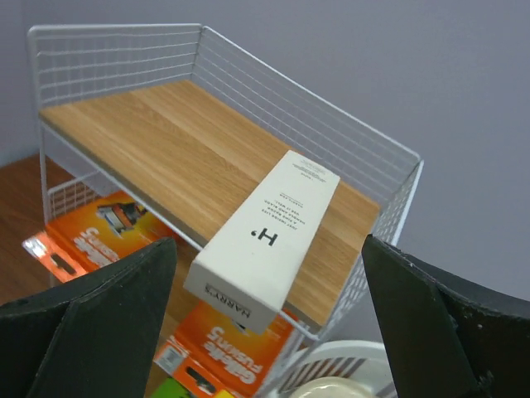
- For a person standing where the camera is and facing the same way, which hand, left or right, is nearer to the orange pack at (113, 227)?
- Left
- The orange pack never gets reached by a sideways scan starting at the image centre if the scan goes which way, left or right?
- Right
